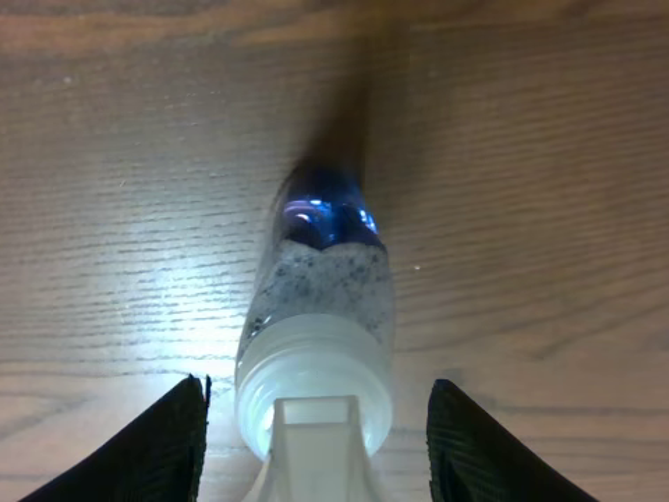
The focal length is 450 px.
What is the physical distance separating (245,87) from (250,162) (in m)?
0.034

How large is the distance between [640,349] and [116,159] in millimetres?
304

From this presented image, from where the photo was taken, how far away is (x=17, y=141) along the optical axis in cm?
20.2

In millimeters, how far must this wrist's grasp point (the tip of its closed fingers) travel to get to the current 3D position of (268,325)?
31

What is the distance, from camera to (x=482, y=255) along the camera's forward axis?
0.786ft

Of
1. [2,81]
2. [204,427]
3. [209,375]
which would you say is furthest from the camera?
[209,375]

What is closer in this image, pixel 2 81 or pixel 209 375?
pixel 2 81

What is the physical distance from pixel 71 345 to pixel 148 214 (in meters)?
0.092

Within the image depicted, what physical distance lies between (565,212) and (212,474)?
0.259m

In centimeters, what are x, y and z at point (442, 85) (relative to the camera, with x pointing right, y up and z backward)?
(4.9, 7.5, -20.6)

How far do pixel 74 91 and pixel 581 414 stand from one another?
13.06 inches

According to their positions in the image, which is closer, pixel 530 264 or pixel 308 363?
pixel 308 363

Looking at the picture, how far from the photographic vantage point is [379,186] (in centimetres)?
22.2

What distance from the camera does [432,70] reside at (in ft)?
0.667

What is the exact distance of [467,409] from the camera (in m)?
0.079

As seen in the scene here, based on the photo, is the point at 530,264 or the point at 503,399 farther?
the point at 503,399

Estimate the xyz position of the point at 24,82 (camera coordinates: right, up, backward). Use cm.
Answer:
(-13.8, 7.4, -19.3)

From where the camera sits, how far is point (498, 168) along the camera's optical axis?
22.2cm

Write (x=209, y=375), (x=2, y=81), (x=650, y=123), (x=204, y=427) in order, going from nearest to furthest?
(x=204, y=427) → (x=2, y=81) → (x=650, y=123) → (x=209, y=375)

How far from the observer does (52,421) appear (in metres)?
0.262

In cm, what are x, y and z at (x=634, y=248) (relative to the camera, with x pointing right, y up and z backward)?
(15.8, 0.1, -24.4)

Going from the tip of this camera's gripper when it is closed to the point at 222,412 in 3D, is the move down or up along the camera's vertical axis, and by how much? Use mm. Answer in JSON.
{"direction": "down", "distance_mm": 62}

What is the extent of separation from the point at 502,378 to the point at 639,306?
3.33 inches

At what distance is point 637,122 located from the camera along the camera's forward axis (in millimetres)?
219

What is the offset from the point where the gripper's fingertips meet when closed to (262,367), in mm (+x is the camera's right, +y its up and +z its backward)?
(-14, 6, -16)

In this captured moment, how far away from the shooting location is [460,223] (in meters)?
0.232

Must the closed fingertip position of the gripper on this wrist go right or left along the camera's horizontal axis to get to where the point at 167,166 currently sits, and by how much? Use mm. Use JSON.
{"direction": "left", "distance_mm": 75}
